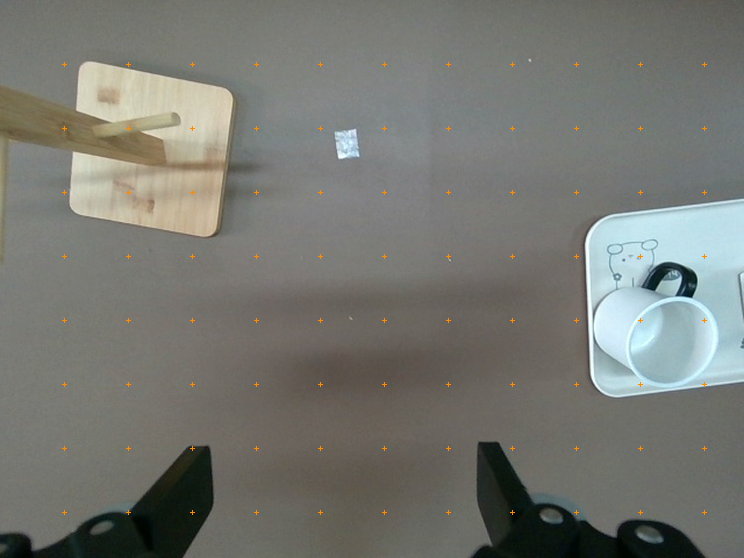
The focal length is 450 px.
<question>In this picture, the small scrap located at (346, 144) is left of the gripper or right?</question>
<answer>Left</answer>
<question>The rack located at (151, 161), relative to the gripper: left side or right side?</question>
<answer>Left</answer>
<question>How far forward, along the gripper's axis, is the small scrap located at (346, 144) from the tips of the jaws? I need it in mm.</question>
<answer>Approx. 342mm</answer>
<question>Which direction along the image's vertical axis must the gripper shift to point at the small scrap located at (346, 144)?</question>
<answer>Up</answer>
